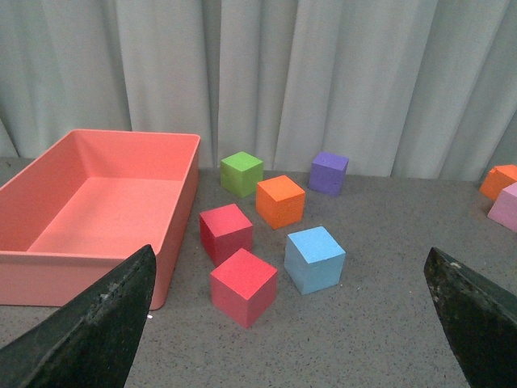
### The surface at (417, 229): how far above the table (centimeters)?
0.0 cm

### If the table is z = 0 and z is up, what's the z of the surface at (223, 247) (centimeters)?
3.5 cm

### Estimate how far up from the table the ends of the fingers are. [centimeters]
27.0 cm

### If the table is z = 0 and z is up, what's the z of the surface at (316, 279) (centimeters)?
2.5 cm

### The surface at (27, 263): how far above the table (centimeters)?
8.2 cm

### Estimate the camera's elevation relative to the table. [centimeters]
34.2 cm

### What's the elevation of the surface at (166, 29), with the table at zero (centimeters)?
27.4 cm

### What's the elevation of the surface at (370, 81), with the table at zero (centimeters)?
20.6 cm

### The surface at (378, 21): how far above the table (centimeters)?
30.8 cm

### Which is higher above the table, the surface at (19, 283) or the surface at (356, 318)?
the surface at (19, 283)

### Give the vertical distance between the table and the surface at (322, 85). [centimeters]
19.5 cm

